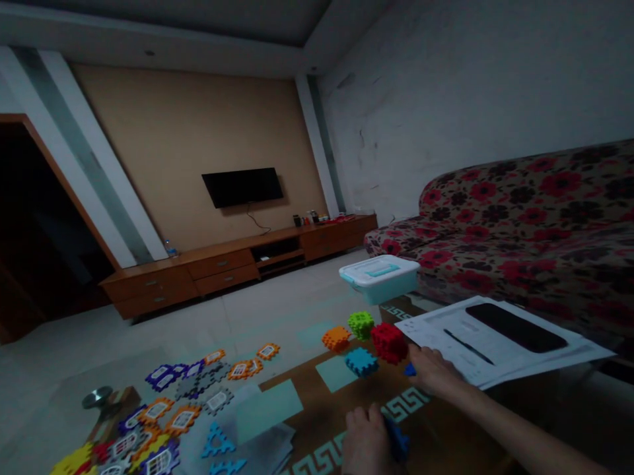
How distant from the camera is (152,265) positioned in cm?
194.5

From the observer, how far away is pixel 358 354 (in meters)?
0.47

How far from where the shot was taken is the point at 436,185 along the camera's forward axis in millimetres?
1615

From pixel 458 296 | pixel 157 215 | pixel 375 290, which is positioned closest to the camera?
pixel 375 290

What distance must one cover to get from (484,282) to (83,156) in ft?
8.84

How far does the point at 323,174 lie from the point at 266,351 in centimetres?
254.3

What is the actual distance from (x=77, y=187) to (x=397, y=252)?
8.110 feet

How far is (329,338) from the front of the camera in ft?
1.75

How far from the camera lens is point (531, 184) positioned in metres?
1.19

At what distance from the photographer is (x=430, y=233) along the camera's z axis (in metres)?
1.46

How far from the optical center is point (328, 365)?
488 mm

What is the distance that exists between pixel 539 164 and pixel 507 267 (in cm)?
83.2

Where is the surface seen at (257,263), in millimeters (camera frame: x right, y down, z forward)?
(-575, 334, 1998)

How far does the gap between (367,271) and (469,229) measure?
3.706 ft

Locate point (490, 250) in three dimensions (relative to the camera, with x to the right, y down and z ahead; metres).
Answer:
(0.875, 0.089, 1.101)

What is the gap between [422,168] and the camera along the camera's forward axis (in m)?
1.87

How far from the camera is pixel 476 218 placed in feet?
4.72

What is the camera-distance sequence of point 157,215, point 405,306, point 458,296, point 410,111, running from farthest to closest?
point 157,215 → point 410,111 → point 458,296 → point 405,306

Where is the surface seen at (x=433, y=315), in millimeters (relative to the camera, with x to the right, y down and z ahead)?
(327, 291, 614)

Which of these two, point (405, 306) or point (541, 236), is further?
point (541, 236)

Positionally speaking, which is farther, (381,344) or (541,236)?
(541,236)

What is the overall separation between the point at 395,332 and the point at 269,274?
1765 millimetres
